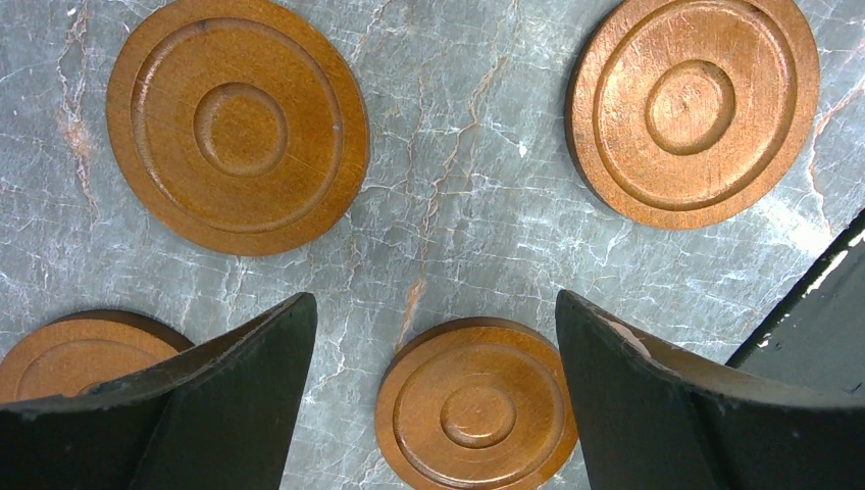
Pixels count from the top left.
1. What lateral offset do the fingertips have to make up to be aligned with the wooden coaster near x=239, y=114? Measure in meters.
0.08 m left.
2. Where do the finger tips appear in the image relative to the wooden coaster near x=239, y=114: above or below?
In the image, the finger tips are below the wooden coaster near x=239, y=114.
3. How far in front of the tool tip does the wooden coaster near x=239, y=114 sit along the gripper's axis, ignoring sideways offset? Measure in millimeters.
86 mm ahead.
